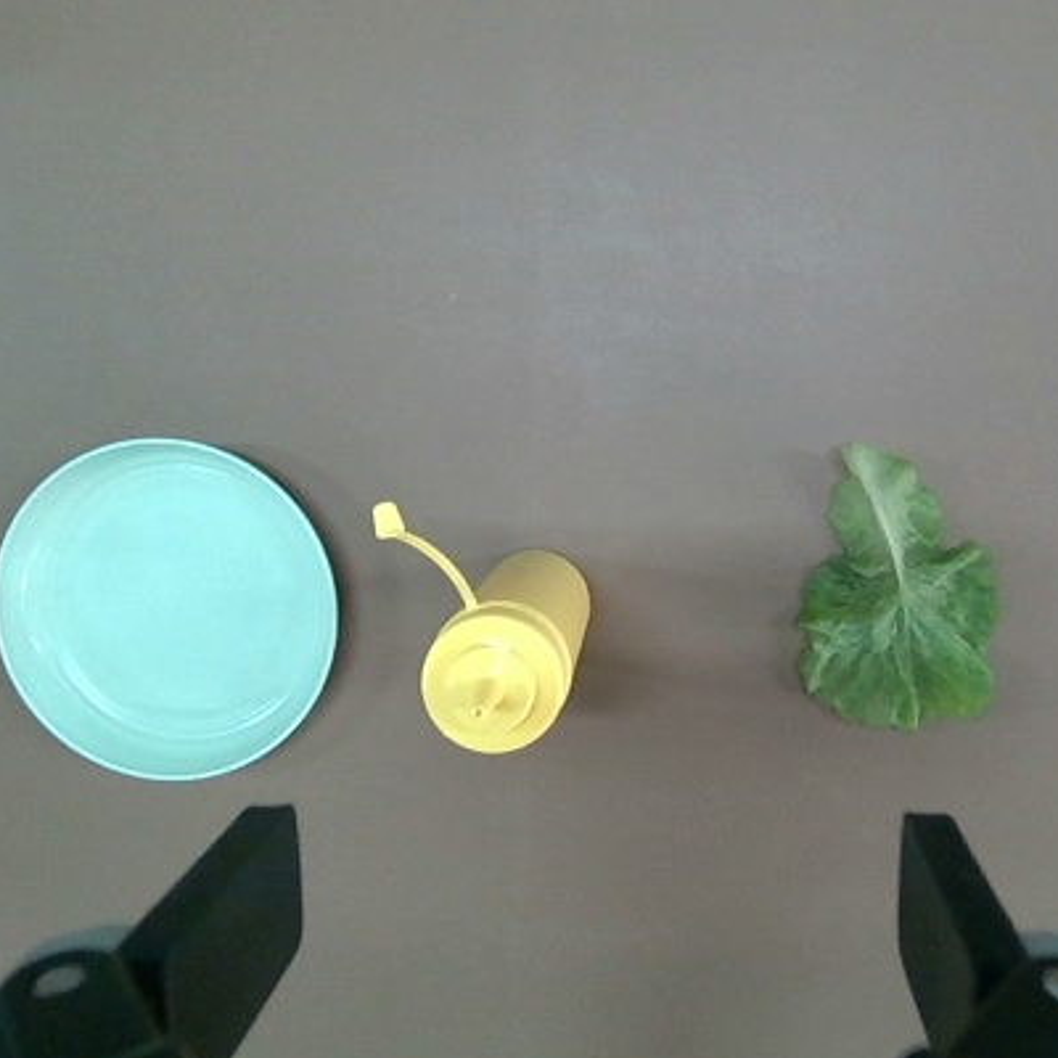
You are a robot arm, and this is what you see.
Q1. Suppose a tracker confused the two and placed the leaf at the yellow bottle at [503, 659]'s location. In the image, is its error toward the right or left? Format: JSON
A1. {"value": "left"}

Q2. To centre the leaf in the shot, which way should the camera pan, left or right? Format: JSON
A2. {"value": "right"}

